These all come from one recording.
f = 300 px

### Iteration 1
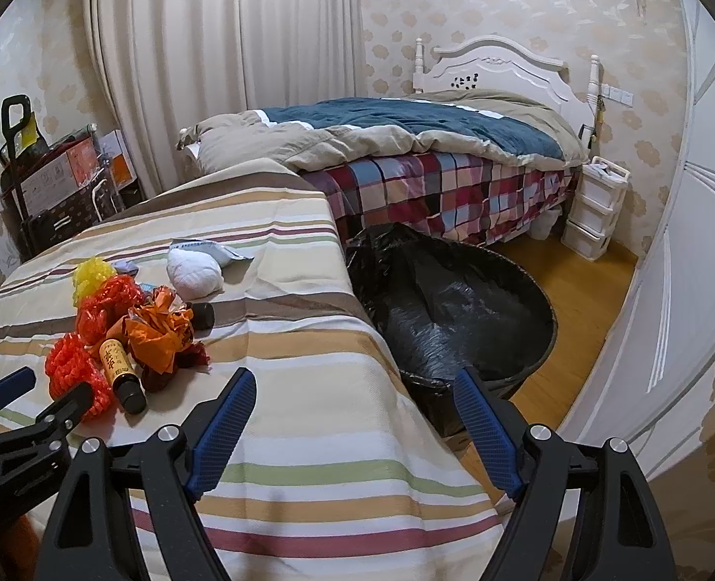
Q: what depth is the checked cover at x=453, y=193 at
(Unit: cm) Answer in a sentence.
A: The range from the camera to the checked cover at x=453, y=193 is 78.7 cm.
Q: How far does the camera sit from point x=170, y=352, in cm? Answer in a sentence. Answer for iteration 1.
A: The z-distance from the camera to point x=170, y=352 is 15.9 cm.
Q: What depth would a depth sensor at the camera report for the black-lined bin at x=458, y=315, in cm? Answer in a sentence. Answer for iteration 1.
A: The distance between the lens and the black-lined bin at x=458, y=315 is 43.2 cm.

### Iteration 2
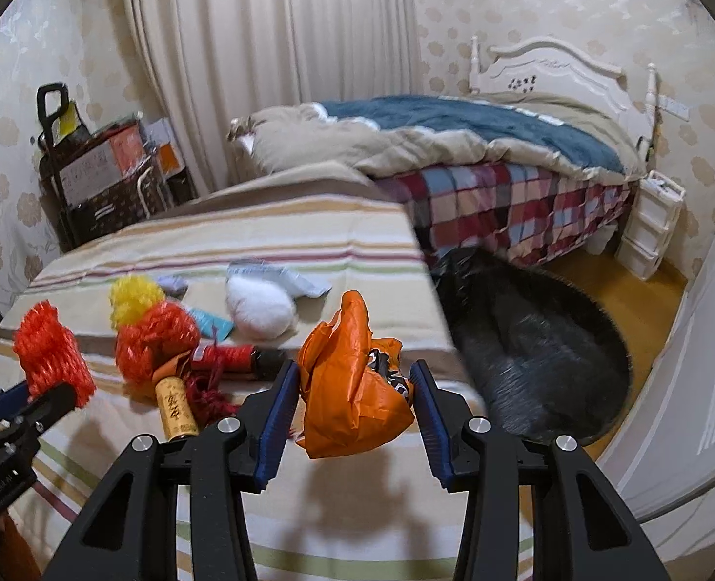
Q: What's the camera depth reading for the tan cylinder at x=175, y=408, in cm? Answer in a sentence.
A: From the lens, the tan cylinder at x=175, y=408 is about 15.2 cm away.
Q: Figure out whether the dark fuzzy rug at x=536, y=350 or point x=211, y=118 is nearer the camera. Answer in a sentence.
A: When point x=211, y=118 and the dark fuzzy rug at x=536, y=350 are compared by distance to the camera, the closer is the dark fuzzy rug at x=536, y=350.
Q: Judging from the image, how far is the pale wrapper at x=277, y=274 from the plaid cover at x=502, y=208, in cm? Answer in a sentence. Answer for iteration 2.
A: Taking depth into account, the pale wrapper at x=277, y=274 and the plaid cover at x=502, y=208 are 62.5 cm apart.
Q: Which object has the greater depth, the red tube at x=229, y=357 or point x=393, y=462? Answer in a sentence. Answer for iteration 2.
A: For the red tube at x=229, y=357 versus point x=393, y=462, the deeper object is the red tube at x=229, y=357.

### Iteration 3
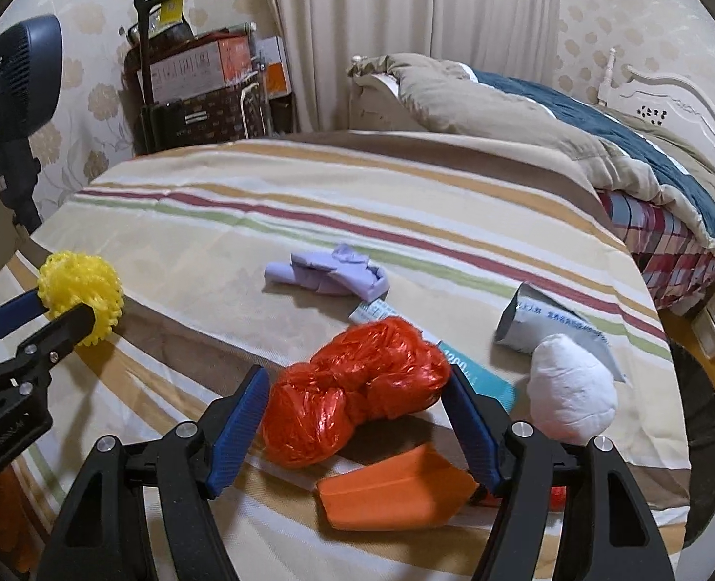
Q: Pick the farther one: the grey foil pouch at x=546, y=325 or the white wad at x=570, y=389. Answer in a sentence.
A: When the grey foil pouch at x=546, y=325 and the white wad at x=570, y=389 are compared by camera distance, the farther is the grey foil pouch.
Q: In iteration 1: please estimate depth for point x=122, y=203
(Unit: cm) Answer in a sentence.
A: Seen from the camera, point x=122, y=203 lies at a depth of 133.6 cm.
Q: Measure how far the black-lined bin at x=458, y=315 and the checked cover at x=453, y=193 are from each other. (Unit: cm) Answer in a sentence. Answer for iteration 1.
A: Between the black-lined bin at x=458, y=315 and the checked cover at x=453, y=193, the distance is 48.5 cm.

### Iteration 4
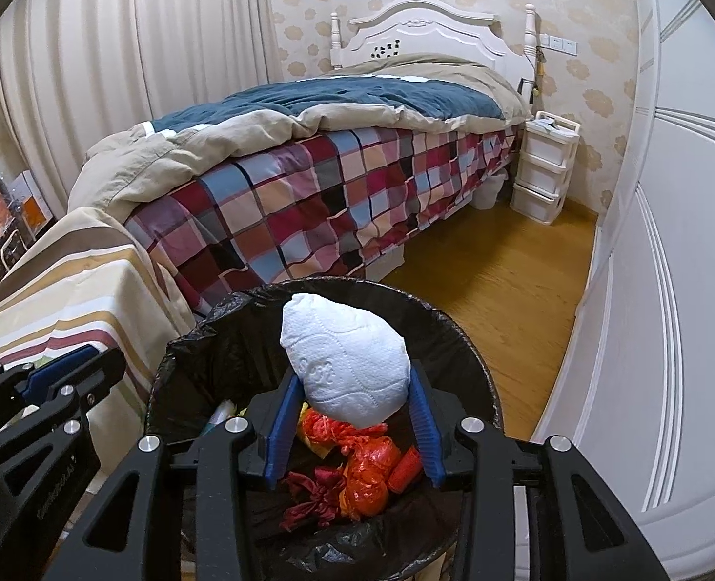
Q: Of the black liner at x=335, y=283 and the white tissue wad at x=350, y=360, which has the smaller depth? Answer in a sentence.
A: Looking at the black liner at x=335, y=283 and the white tissue wad at x=350, y=360, the camera sits closer to the white tissue wad.
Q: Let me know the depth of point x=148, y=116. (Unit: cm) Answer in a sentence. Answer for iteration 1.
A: The camera sees point x=148, y=116 at a depth of 131.8 cm.

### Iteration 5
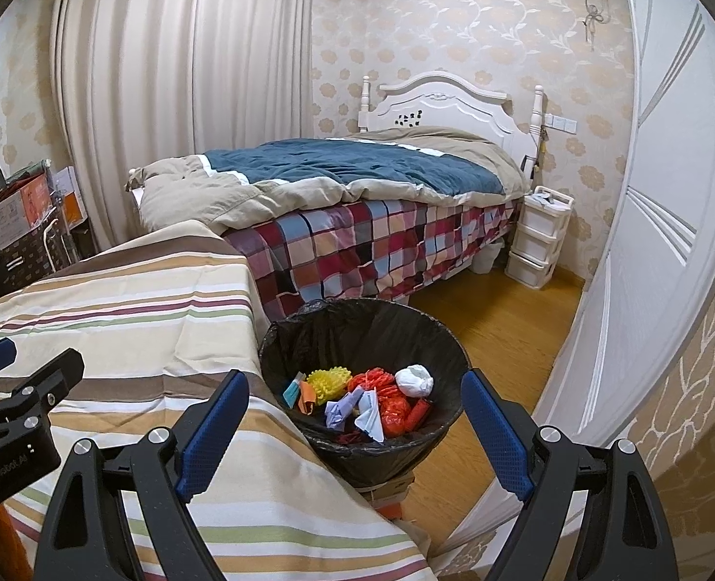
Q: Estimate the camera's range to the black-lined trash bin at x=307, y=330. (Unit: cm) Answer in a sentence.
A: The camera depth at the black-lined trash bin at x=307, y=330 is 43.9 cm.
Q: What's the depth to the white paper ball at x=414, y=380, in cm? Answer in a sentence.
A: Along the camera's viewing axis, the white paper ball at x=414, y=380 is 39.5 cm out.
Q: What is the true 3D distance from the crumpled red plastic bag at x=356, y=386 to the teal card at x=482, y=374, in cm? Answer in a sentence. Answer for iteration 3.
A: The crumpled red plastic bag at x=356, y=386 and the teal card at x=482, y=374 sit about 6.8 cm from each other.
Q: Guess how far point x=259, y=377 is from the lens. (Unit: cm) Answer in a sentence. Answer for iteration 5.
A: Point x=259, y=377 lies at roughly 24.7 cm from the camera.
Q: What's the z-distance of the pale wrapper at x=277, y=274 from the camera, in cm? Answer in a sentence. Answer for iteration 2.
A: From where the picture was taken, the pale wrapper at x=277, y=274 is about 23.5 cm away.
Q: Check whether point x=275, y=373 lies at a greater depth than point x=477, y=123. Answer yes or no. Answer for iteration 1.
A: no
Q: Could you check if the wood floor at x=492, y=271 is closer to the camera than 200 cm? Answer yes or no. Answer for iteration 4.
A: yes
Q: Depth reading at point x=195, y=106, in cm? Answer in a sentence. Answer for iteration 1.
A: Point x=195, y=106 appears at a camera distance of 149.0 cm.
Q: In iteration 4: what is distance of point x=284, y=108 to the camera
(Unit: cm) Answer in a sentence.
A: From the lens, point x=284, y=108 is about 47.9 cm away.
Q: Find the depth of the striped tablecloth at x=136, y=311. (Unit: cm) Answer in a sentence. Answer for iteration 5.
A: From the look of it, the striped tablecloth at x=136, y=311 is 30.3 cm from the camera.
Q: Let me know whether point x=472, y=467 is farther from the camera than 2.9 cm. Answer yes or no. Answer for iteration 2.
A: yes
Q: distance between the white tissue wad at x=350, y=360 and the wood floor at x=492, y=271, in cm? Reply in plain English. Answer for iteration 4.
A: Straight-line distance, the white tissue wad at x=350, y=360 to the wood floor at x=492, y=271: 116.4 cm.
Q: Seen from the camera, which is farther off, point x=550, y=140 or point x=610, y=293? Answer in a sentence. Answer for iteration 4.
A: When point x=550, y=140 and point x=610, y=293 are compared by camera distance, the farther is point x=550, y=140.
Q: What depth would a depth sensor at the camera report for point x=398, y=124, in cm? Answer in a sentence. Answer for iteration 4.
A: Point x=398, y=124 lies at roughly 62.0 cm from the camera.
